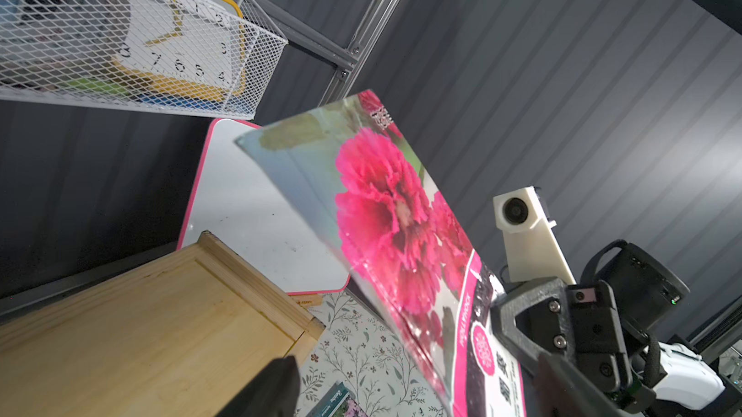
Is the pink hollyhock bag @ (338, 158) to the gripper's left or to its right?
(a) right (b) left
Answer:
b
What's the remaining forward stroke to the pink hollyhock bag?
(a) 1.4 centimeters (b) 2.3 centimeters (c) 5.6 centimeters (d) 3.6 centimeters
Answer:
d
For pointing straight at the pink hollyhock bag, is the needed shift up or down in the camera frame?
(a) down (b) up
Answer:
b
